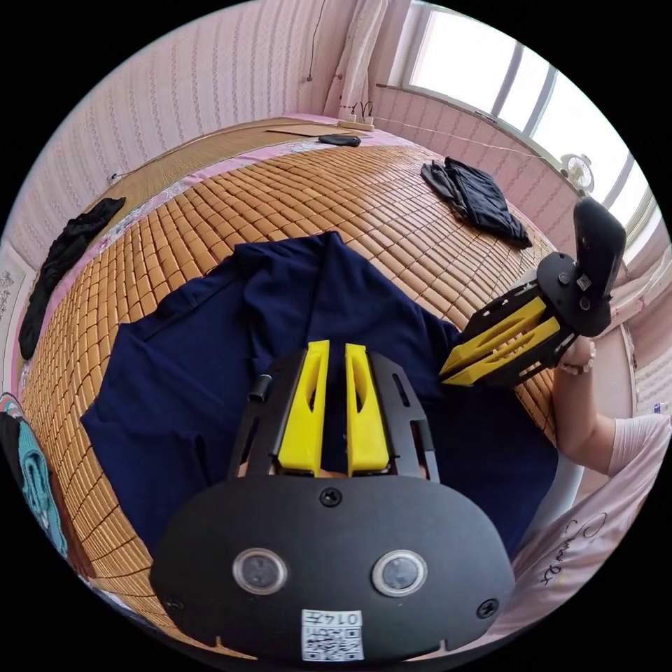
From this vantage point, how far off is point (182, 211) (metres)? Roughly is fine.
0.30 m.
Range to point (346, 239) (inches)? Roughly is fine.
12 in.
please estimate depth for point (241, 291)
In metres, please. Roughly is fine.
Looks like 0.23 m.
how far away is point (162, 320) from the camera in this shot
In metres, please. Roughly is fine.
I'd estimate 0.19 m.
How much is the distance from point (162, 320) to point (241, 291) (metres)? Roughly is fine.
Close to 0.12 m.
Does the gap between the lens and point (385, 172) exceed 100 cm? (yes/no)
no
